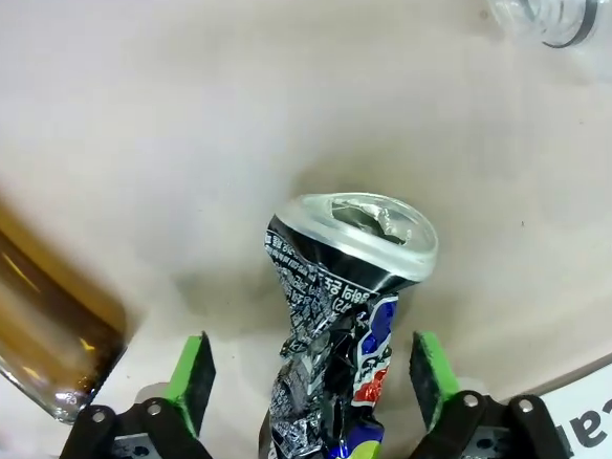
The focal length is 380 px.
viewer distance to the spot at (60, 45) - 4.9 inches.
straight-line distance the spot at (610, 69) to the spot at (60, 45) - 9.4 inches.
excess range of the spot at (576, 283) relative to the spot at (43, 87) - 1.0 inches.
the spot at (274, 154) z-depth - 5.5 inches.
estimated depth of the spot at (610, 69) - 4.7 inches.
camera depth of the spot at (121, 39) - 4.9 inches.
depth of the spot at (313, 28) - 4.9 inches.
